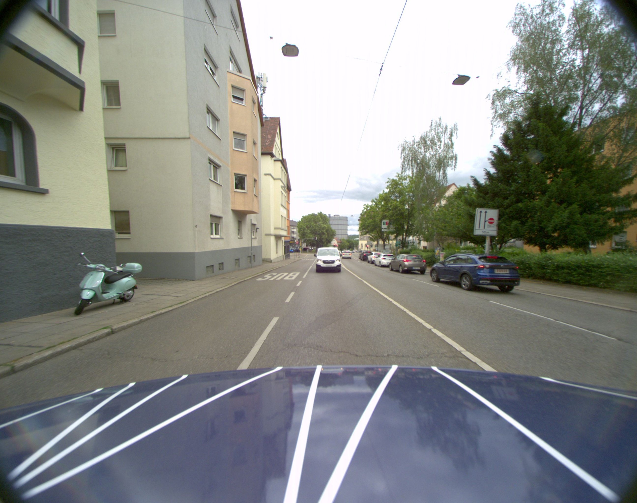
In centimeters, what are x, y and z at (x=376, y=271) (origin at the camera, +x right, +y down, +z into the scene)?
(526, 163, 2061)

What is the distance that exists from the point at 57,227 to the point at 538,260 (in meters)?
18.0

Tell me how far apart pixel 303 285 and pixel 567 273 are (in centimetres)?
1132

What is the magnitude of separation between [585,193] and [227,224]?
20.0 m

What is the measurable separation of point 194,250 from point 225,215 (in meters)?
4.22

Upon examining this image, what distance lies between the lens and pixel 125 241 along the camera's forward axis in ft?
35.8

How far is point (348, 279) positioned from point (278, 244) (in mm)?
21372

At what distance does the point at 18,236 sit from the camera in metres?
4.68

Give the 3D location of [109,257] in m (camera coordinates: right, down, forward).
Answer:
(-6.26, 0.09, 6.68)

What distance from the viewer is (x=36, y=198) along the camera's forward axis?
16.3 ft

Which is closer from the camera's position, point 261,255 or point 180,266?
point 180,266

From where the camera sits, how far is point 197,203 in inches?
444

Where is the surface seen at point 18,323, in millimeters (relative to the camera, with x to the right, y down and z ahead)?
(-6287, 1450, 4661)

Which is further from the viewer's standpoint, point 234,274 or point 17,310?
point 234,274

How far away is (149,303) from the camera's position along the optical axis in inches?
280

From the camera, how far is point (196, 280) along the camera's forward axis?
12051mm

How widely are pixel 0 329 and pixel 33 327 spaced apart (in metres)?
0.42

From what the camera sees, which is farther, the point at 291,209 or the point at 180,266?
the point at 291,209

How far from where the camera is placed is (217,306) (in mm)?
7070

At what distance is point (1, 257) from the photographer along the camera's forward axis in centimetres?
444

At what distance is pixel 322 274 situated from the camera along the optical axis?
1664 cm

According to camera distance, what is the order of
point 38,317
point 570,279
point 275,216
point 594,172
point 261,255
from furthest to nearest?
point 275,216
point 261,255
point 594,172
point 570,279
point 38,317

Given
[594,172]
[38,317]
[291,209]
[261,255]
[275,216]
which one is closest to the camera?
[38,317]
